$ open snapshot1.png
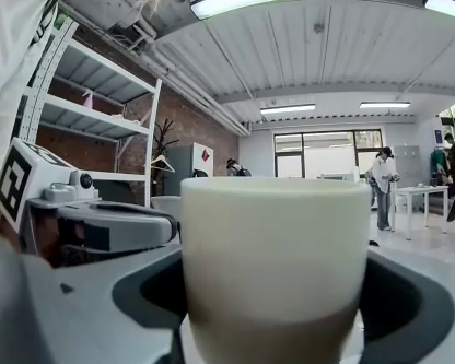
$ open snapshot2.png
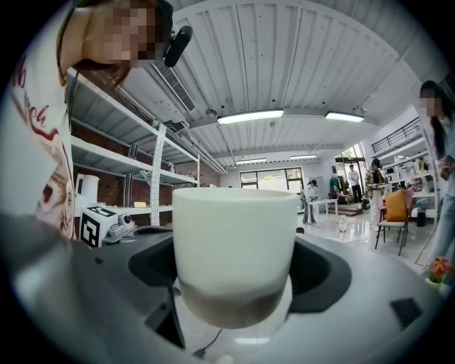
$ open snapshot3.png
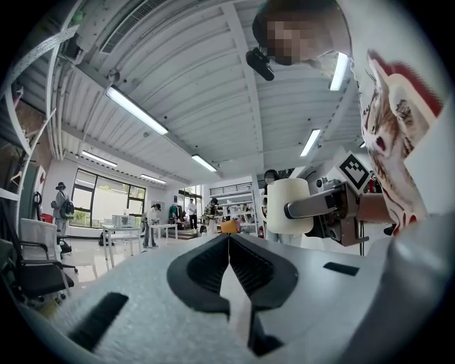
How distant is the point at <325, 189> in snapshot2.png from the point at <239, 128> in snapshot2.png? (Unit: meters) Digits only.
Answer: 5.4
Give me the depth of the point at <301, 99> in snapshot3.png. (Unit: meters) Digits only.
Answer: 1.6
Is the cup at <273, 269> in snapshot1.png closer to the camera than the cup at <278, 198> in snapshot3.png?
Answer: yes
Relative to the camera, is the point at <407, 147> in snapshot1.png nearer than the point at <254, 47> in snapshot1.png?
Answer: no
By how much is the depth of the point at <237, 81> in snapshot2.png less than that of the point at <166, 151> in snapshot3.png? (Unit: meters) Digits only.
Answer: 1.6
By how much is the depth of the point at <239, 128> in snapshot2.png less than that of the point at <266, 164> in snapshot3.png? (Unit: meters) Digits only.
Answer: 1.8
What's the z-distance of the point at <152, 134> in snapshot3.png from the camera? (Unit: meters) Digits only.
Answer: 2.2
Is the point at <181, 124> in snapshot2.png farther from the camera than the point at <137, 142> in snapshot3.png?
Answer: no
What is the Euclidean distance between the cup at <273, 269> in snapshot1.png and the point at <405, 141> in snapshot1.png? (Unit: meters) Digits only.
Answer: 6.0
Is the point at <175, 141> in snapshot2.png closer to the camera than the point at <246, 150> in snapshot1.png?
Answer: yes
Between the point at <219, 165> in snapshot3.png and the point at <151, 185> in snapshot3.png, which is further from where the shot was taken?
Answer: point at <151, 185> in snapshot3.png
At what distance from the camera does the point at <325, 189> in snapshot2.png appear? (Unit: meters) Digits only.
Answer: 4.6
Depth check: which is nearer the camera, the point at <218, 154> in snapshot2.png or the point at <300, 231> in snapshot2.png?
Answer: point at <300, 231> in snapshot2.png
